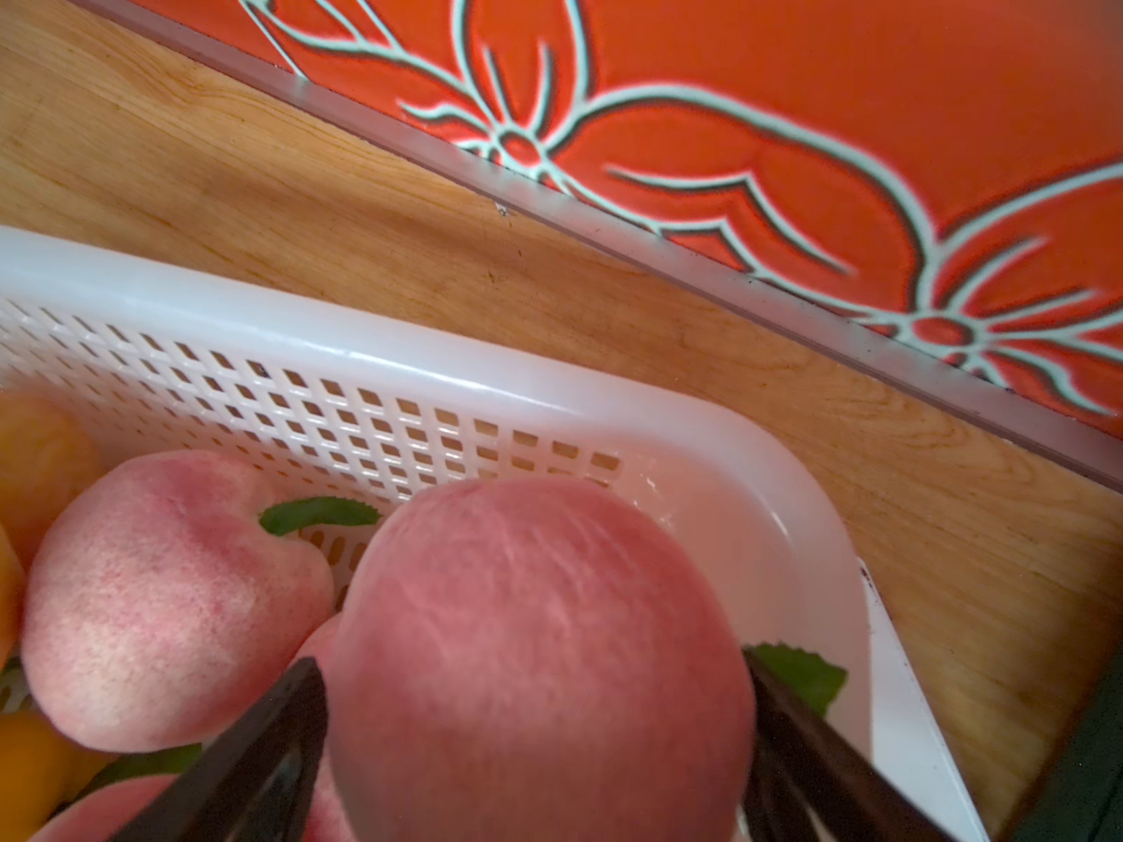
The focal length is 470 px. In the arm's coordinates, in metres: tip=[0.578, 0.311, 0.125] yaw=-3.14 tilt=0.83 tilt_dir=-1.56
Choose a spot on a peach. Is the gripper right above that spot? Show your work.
Peach: pixel (176, 603)
Going straight down, the gripper lands at: (527, 679)
Error right in the image ~ -0.091 m
Error up in the image ~ 0.013 m
Image right, in the arm's axes = (cos(yaw), sin(yaw)) = (cos(-3.14), sin(-3.14)) = (-1.000, -0.002)
Image up, in the arm's axes = (-sin(yaw), cos(yaw)) = (0.002, -1.000)
Move = error right * image right + error up * image up = -0.091 * (-1.000, -0.002) + 0.013 * (0.002, -1.000) = (0.091, -0.013) m
Target = tip + move = (0.578, 0.311) + (0.091, -0.013) = (0.669, 0.298) m
Length of the move = sqrt(0.091**2 + (-0.013)**2) = 0.092 m
Lined up (within 0.02 m)? 0.092 >= 0.02, so no
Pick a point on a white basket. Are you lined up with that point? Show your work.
White basket: pixel (373, 408)
Going straight down, the gripper lands at: (527, 679)
Error right in the image ~ -0.043 m
Error up in the image ~ 0.059 m
Image right, in the arm's axes = (cos(yaw), sin(yaw)) = (cos(-3.14), sin(-3.14)) = (-1.000, -0.002)
Image up, in the arm's axes = (-sin(yaw), cos(yaw)) = (0.002, -1.000)
Move = error right * image right + error up * image up = -0.043 * (-1.000, -0.002) + 0.059 * (0.002, -1.000) = (0.043, -0.059) m
Target = tip + move = (0.578, 0.311) + (0.043, -0.059) = (0.621, 0.252) m
Length of the move = sqrt(0.043**2 + (-0.059)**2) = 0.073 m
Lined up (within 0.02 m)? 0.073 >= 0.02, so no
